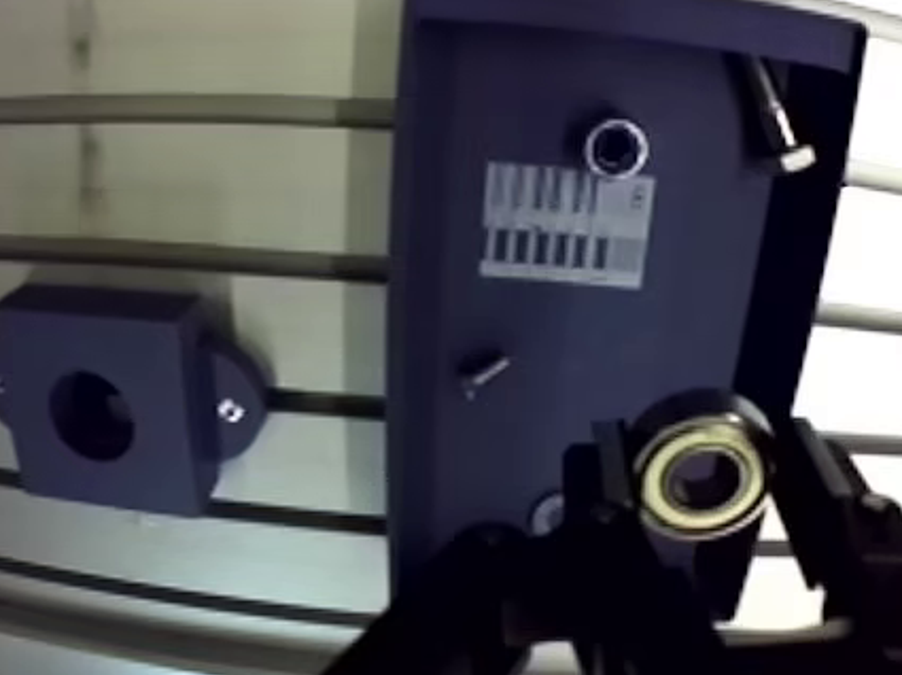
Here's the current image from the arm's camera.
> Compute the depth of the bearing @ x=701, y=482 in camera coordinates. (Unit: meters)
0.182 meters
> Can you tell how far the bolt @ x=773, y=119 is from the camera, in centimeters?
22.2 centimeters
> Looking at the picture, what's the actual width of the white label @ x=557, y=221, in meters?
0.036 meters
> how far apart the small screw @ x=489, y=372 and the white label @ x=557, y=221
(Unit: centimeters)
5.2 centimeters
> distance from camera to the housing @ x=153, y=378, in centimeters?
23.9 centimeters
